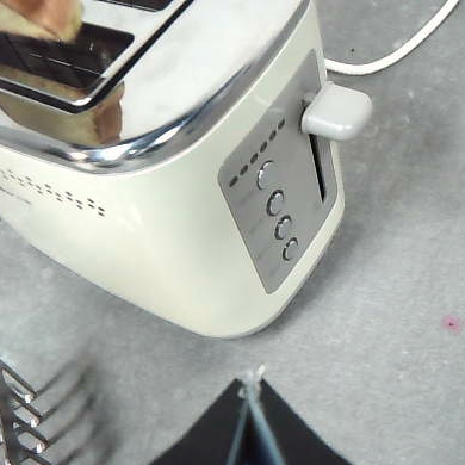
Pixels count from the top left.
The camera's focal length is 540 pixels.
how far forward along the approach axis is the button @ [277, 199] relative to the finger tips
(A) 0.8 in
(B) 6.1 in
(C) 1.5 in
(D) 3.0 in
B
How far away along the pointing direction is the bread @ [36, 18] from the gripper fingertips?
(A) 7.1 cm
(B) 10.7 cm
B
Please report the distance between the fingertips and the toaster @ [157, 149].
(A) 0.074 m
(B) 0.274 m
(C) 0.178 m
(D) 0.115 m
D
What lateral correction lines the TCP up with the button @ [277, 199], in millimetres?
Right by 10 mm
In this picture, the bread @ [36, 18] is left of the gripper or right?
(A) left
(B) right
A
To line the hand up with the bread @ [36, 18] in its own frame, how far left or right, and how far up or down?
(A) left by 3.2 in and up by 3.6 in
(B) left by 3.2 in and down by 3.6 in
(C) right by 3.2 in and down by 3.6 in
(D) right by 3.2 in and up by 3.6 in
A
